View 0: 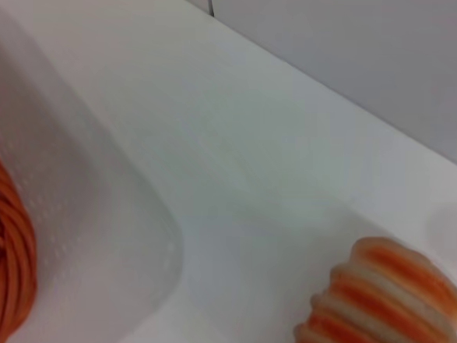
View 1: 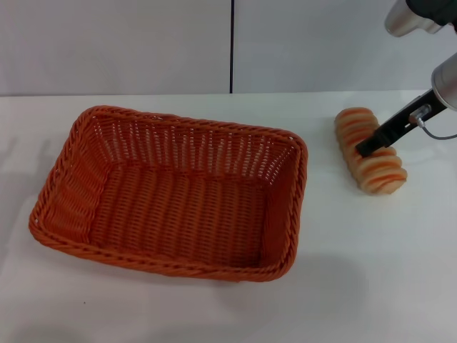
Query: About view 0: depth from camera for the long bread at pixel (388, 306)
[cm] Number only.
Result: 18.3
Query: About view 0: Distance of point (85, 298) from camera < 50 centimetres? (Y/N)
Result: Y.
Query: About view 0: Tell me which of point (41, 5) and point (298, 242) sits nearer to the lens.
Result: point (298, 242)
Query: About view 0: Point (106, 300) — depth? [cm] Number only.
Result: 23.8
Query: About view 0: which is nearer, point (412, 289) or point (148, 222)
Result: point (412, 289)
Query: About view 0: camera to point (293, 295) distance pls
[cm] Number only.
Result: 23.1
